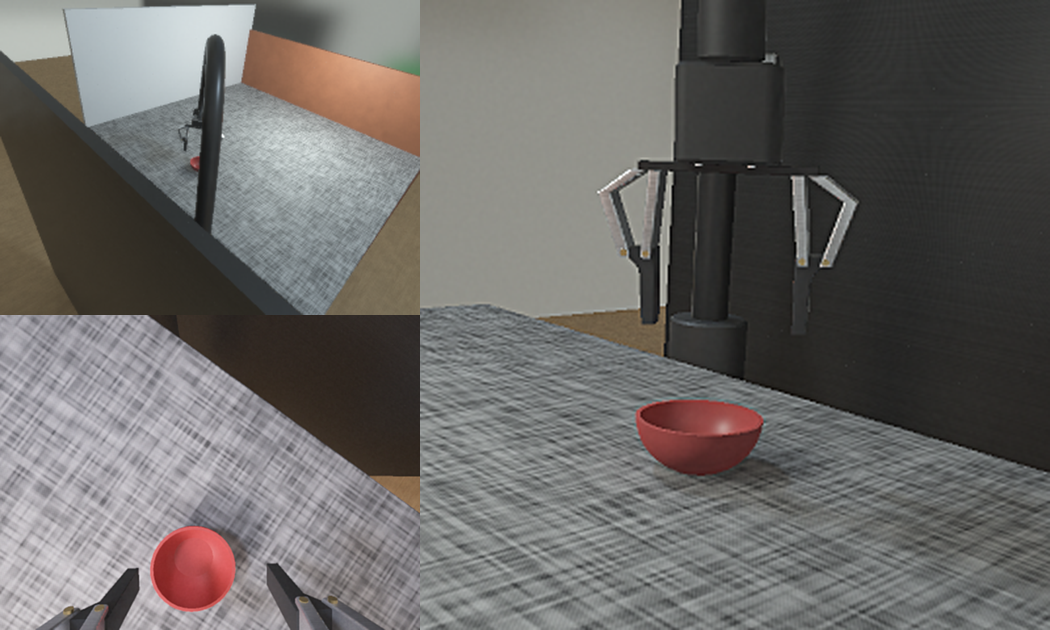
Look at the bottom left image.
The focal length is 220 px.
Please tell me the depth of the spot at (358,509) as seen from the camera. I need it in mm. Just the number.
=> 259
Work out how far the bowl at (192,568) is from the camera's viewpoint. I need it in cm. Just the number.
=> 24
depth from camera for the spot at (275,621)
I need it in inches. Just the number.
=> 10
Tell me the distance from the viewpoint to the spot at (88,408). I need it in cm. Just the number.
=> 24
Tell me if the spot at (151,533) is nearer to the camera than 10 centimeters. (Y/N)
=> N
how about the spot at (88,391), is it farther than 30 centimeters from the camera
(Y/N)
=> N
